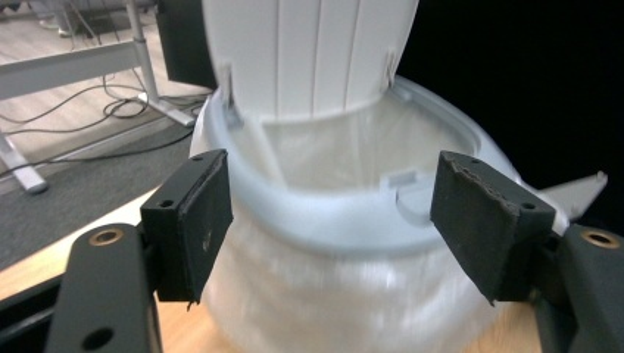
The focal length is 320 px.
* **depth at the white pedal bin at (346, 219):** 6 in
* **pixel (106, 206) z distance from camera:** 51 in
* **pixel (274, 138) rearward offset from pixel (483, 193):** 8 in
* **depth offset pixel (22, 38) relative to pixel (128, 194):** 47 in
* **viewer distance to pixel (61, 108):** 72 in
